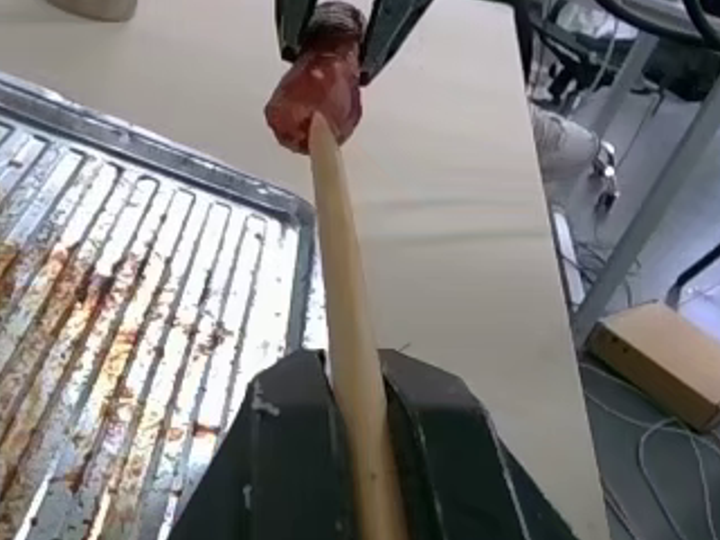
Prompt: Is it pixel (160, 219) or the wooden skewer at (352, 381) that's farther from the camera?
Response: pixel (160, 219)

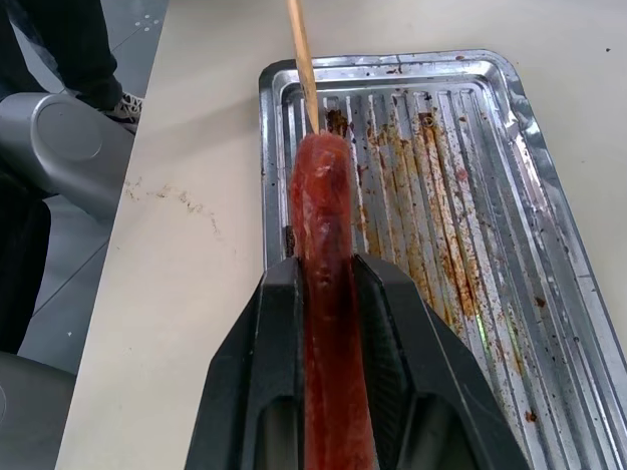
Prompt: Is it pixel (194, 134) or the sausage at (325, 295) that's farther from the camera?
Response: pixel (194, 134)

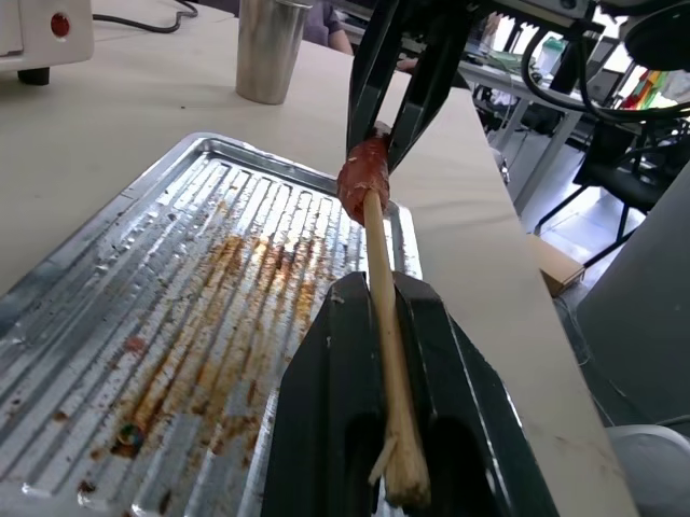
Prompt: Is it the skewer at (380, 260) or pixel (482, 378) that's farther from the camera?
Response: skewer at (380, 260)

